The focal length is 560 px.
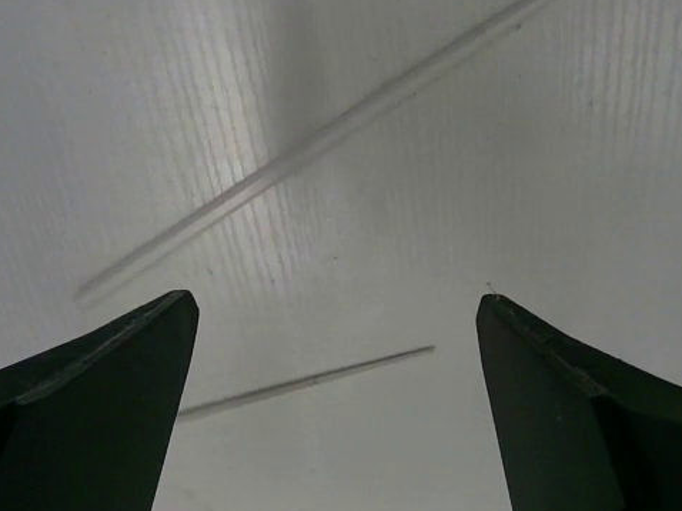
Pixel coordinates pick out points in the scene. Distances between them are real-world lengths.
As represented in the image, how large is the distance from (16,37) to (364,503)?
0.242 metres

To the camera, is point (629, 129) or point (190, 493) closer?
point (629, 129)

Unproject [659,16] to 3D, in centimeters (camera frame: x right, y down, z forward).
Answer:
(10.0, -7.5, 16.9)

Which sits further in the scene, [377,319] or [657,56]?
[377,319]

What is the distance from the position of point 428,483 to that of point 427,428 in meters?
0.034

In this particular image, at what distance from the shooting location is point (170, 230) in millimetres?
212

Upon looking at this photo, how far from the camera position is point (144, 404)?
4.67 inches

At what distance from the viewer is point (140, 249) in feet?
0.709

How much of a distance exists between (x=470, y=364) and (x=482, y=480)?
0.222 feet

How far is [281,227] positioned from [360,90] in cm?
5.8

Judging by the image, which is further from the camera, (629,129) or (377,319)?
(377,319)

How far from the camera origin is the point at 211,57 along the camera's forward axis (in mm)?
183

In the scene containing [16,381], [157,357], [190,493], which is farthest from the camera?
[190,493]

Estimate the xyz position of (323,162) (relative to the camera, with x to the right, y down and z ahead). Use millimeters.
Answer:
(-6, -33, 197)

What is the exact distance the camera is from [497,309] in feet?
0.434

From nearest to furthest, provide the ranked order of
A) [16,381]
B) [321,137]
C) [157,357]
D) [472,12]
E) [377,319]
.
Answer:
[16,381] < [157,357] < [472,12] < [321,137] < [377,319]

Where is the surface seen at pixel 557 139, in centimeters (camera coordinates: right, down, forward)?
(7.4, -4.0, 18.8)

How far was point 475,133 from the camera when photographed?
0.619ft

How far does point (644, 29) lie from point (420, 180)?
0.085 metres

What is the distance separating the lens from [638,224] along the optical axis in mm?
200

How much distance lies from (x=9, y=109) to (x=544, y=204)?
0.192 meters

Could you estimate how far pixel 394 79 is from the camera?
0.598 feet

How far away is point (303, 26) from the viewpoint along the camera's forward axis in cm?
17.7
